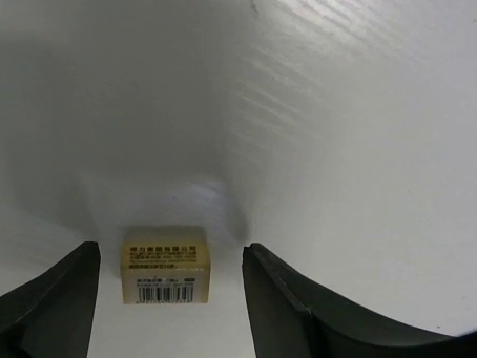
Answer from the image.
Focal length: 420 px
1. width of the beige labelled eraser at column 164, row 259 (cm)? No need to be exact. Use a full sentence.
The estimated width of the beige labelled eraser at column 164, row 259 is 3 centimeters.
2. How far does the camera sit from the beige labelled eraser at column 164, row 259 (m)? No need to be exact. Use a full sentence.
Along the camera's viewing axis, the beige labelled eraser at column 164, row 259 is 0.14 meters out.
